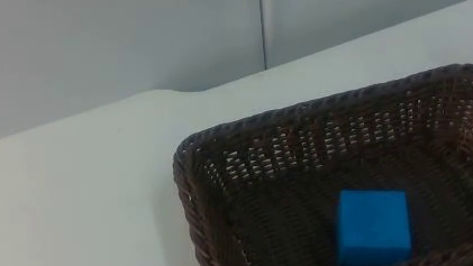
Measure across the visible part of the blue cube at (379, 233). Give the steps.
Real size ≈ 5.1 cm
Edges: (338, 233), (409, 233)
Size in pixels = 409 - 338 = 71 px
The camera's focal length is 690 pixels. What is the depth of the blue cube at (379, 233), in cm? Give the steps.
Distance = focal length * real size / size in pixels = 690 * 5.1 / 71 = 49.6 cm
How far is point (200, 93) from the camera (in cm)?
72.0
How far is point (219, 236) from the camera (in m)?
0.54
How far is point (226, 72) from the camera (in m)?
0.76
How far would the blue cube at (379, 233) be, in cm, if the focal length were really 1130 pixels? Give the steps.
Distance = focal length * real size / size in pixels = 1130 * 5.1 / 71 = 81.2 cm
